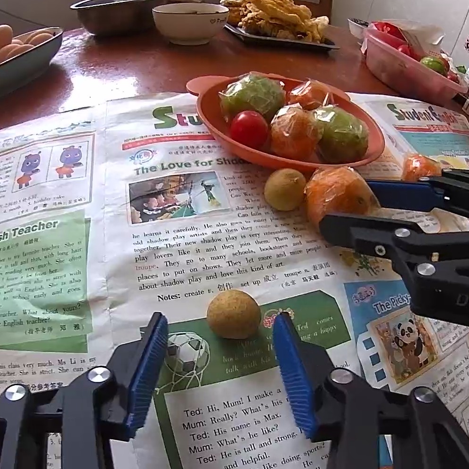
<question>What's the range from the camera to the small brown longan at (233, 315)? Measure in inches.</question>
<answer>It's roughly 4.8 inches from the lens.</answer>
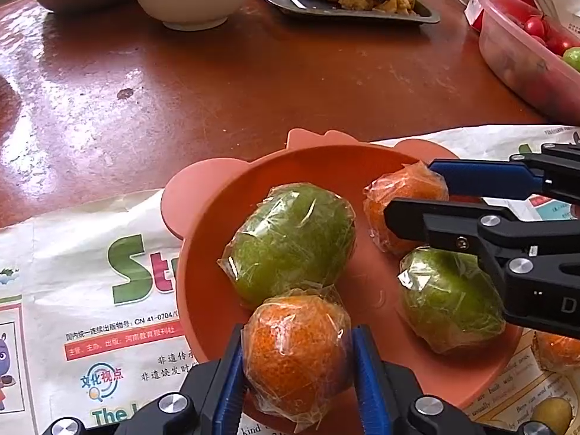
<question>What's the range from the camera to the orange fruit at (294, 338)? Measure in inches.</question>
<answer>It's roughly 3.9 inches from the lens.</answer>
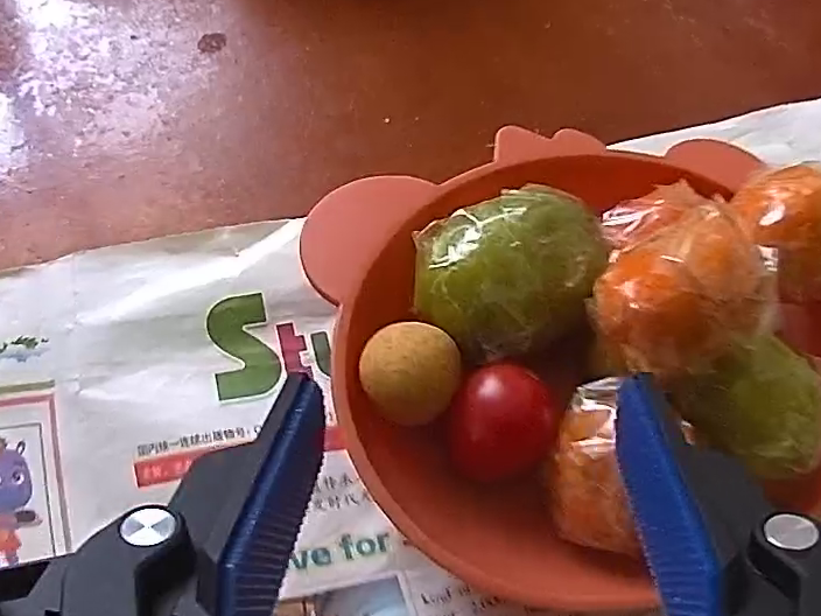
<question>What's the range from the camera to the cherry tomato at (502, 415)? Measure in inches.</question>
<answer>It's roughly 6.6 inches from the lens.</answer>
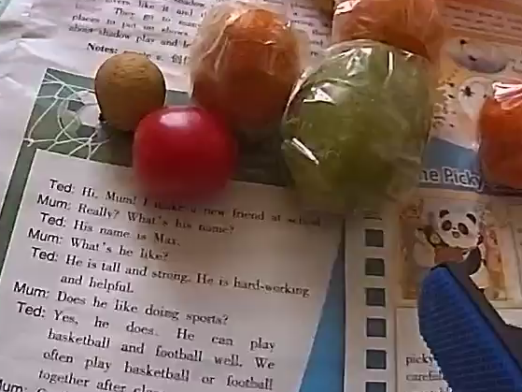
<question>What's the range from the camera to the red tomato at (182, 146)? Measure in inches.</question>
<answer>It's roughly 6.3 inches from the lens.</answer>
